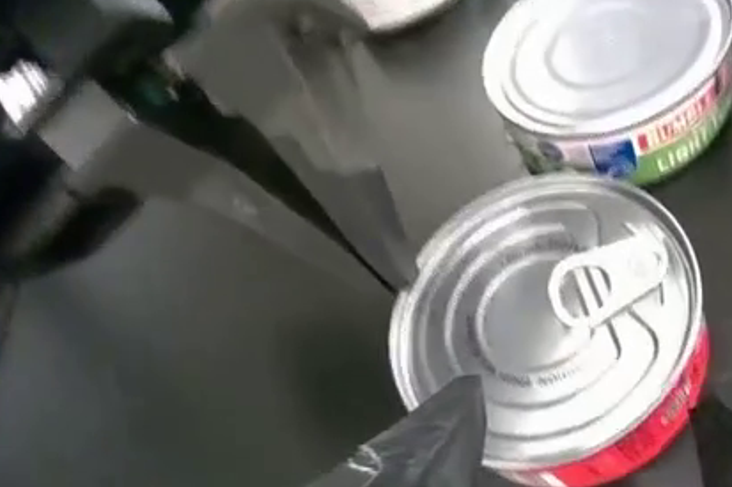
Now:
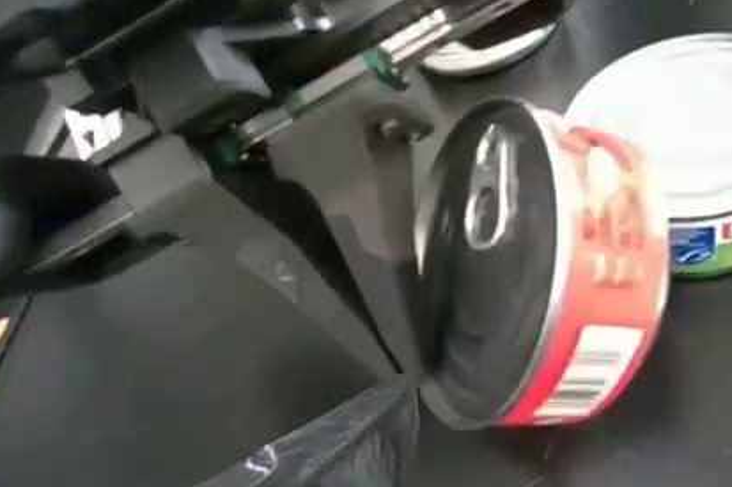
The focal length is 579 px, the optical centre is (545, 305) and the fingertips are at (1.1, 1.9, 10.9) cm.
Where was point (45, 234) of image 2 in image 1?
[7, 218]
